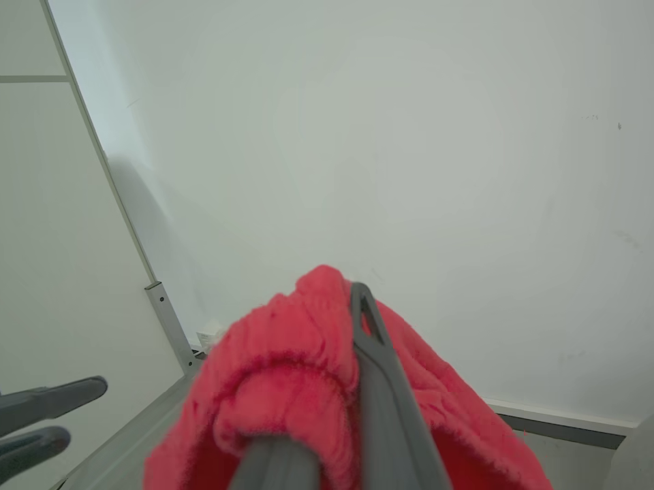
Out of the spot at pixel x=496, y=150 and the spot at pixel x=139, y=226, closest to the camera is the spot at pixel x=496, y=150.
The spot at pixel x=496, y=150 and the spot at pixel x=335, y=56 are 311 mm apart.
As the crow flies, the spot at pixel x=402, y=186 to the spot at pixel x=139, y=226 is 885 mm.
